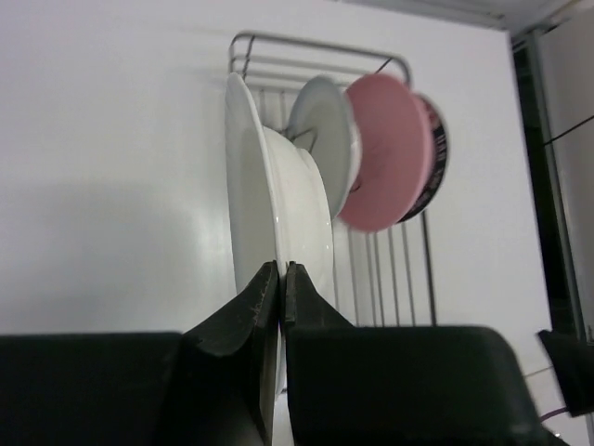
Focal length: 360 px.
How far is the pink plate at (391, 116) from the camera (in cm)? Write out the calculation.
True size: about 17.1 cm
Edge pixels: (384, 228), (392, 77)
Apparent size = sqrt((392 - 384)^2 + (228 - 77)^2) = 151 px
Depth = focal length * true size / apparent size = 360 * 17.1 / 151 = 40.8 cm
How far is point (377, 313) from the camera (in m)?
0.574
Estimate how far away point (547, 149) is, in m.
0.884
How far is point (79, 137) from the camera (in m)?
0.438
